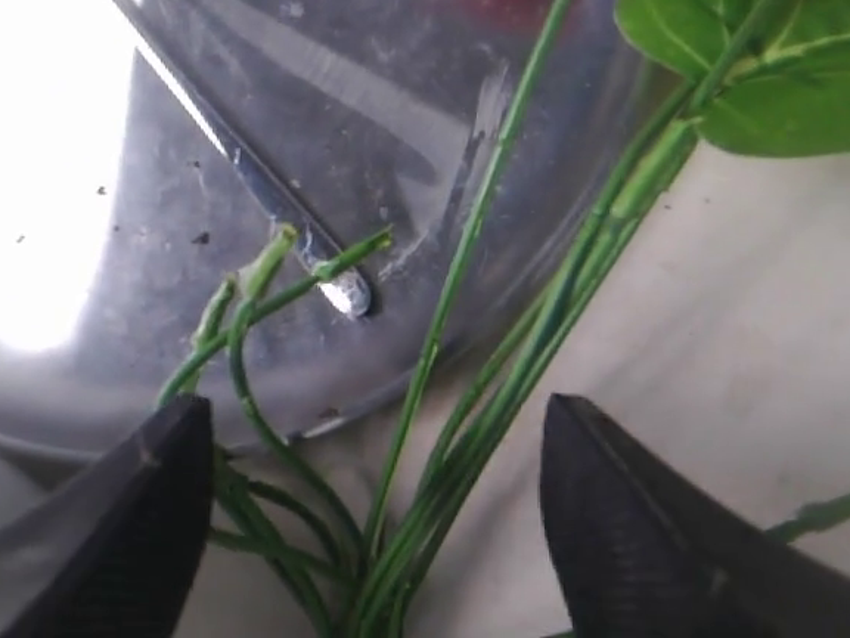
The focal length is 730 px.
Depth-wise, along the approach, the green leaf at (787, 99) lies in front of the fingers by 3.8 centimeters.
Lining my fingers up with the green leaf at (787, 99) takes a sideways move of 7.8 centimeters to the right.
